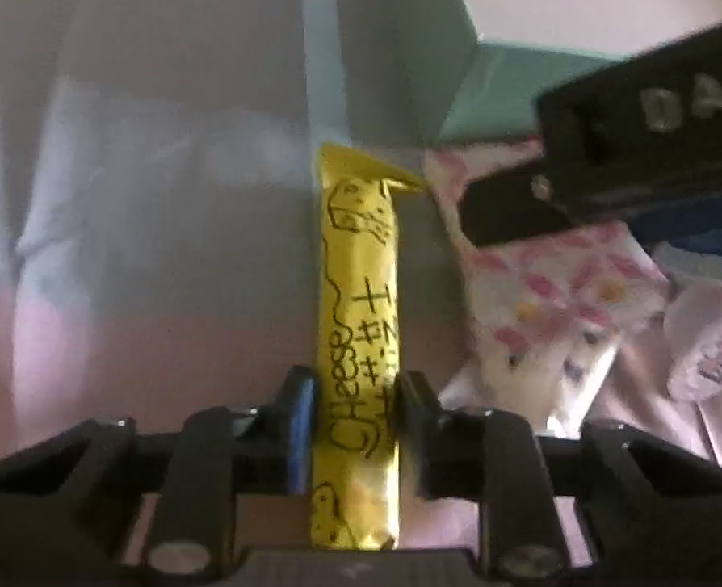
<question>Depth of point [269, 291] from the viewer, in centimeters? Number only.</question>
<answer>18.5</answer>
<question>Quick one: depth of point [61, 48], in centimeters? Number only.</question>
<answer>20.6</answer>
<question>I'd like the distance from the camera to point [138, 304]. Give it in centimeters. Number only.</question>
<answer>17.5</answer>
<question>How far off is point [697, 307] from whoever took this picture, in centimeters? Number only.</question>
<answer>17.8</answer>
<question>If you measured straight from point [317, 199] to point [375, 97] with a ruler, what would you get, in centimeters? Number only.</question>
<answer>5.3</answer>
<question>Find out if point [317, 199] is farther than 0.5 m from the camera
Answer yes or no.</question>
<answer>no</answer>
